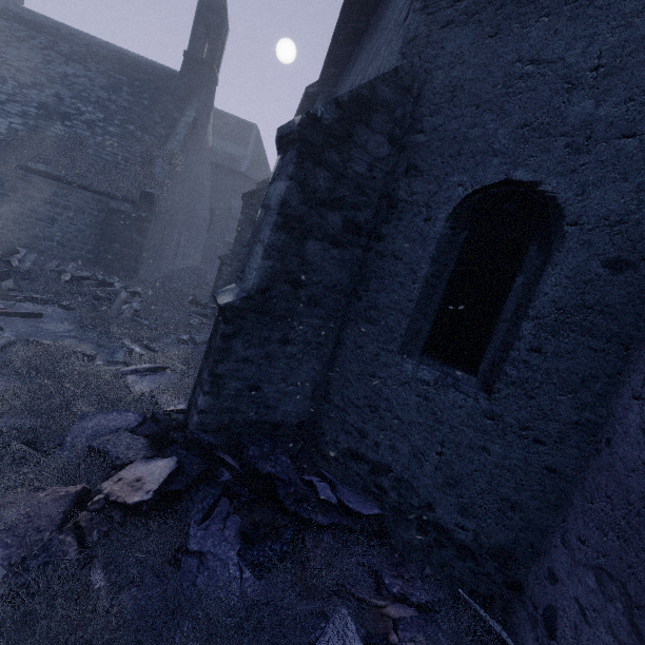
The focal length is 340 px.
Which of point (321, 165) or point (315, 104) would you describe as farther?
point (315, 104)

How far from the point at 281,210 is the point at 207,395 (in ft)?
6.58

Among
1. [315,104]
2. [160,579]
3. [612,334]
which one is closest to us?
[160,579]

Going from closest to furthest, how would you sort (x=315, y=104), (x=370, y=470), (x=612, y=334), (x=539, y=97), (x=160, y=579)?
1. (x=160, y=579)
2. (x=612, y=334)
3. (x=539, y=97)
4. (x=370, y=470)
5. (x=315, y=104)

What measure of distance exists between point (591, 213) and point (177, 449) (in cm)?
424

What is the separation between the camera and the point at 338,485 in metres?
3.83

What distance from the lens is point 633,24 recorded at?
2582 mm

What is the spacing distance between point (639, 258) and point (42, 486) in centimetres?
508

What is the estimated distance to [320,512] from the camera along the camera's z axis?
333cm

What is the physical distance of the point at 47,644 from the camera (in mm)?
1967

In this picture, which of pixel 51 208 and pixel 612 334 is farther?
pixel 51 208

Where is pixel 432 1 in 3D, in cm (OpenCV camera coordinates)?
(119, -345, 359)

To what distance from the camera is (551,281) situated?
2830 millimetres

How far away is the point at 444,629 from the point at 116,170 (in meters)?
13.8

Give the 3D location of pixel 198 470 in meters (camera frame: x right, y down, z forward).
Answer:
(-1.13, 1.35, 3.10)

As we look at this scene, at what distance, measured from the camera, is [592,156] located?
2700 millimetres

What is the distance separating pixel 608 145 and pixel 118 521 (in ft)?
16.0

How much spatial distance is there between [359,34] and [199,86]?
459 inches

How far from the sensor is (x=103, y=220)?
11.0 metres

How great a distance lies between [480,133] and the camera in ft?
10.6

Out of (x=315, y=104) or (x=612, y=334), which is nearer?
(x=612, y=334)

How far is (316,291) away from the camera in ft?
12.1

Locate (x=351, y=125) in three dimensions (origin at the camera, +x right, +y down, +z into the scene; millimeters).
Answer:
(287, -1939, 3309)
